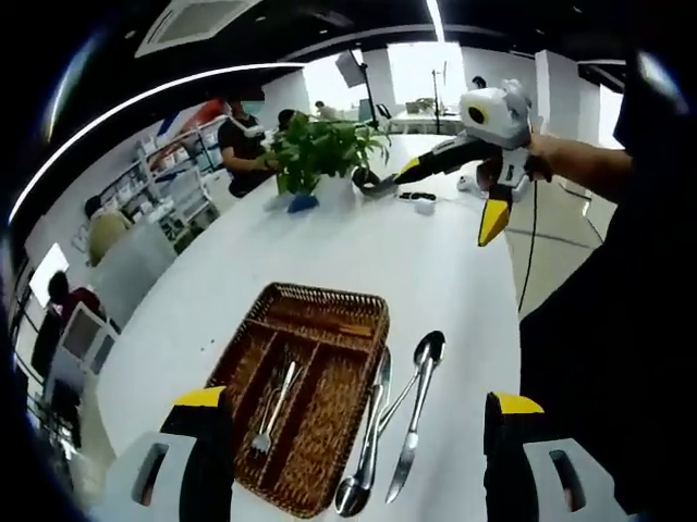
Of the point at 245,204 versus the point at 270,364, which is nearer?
the point at 270,364

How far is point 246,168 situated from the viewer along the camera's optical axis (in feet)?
3.648

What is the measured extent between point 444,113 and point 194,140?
3611 millimetres

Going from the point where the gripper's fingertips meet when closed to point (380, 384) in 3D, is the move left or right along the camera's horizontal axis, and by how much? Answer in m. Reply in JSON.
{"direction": "right", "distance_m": 0.031}

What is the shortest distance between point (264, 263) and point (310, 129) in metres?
0.397

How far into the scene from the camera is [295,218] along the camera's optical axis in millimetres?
732

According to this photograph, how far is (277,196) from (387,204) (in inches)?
21.10

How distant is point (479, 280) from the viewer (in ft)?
1.382

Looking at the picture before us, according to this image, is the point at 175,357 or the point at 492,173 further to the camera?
the point at 175,357

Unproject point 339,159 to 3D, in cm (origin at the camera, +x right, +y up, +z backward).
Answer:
(-6.1, 33.8, -57.3)

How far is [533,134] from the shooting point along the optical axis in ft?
0.575

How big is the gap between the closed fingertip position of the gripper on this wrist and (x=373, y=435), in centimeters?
21.7

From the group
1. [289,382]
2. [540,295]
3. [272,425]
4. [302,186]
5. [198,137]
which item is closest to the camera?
[272,425]

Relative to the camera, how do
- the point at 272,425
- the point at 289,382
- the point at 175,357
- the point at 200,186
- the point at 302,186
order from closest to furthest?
the point at 272,425
the point at 289,382
the point at 175,357
the point at 302,186
the point at 200,186

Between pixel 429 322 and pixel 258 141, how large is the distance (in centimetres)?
149.1

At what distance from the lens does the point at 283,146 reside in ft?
1.785

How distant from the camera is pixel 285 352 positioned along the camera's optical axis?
1.199ft

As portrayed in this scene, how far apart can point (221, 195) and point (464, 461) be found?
2.957 meters

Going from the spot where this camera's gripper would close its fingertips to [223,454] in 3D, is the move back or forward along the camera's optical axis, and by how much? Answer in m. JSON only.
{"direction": "back", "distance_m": 0.071}

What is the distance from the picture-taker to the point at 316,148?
21.21 inches

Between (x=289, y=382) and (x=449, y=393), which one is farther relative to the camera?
(x=289, y=382)

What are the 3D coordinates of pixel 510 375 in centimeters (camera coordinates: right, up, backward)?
(23.1, -14.7, -28.0)

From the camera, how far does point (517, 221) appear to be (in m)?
1.704

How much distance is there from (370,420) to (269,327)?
0.727ft

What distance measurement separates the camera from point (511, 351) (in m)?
0.306

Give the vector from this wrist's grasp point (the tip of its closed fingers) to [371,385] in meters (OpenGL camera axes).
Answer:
(0.018, -0.102, -0.186)

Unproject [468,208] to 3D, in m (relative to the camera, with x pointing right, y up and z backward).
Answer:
(0.323, 0.218, -0.613)
